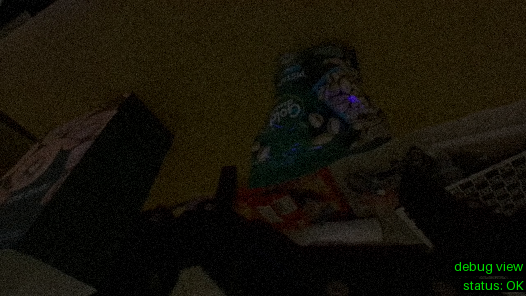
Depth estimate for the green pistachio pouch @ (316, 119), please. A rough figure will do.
Approximately 32cm.

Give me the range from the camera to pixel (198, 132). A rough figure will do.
Approximately 52cm.

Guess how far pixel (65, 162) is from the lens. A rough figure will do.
Approximately 38cm.

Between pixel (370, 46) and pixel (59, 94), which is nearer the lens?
Pixel (370, 46).

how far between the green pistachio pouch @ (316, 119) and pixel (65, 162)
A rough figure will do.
Approximately 32cm.

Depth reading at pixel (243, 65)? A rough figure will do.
Approximately 43cm.

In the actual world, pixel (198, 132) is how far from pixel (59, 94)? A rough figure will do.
Approximately 23cm.

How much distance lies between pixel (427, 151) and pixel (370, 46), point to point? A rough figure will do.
Approximately 20cm.

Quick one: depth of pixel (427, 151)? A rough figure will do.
Approximately 47cm.

